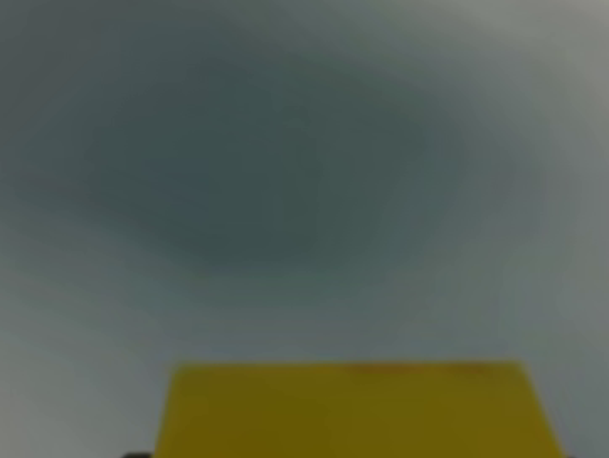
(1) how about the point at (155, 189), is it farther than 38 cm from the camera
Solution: No
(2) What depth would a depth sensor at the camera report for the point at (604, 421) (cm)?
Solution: About 21.6 cm
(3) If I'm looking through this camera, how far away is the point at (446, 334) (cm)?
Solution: About 21.1 cm
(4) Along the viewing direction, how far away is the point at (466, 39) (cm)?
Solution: About 18.9 cm
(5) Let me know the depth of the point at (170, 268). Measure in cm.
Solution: About 20.9 cm
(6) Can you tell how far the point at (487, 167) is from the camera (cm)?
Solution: About 19.8 cm
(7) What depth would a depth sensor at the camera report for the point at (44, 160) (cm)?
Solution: About 20.2 cm
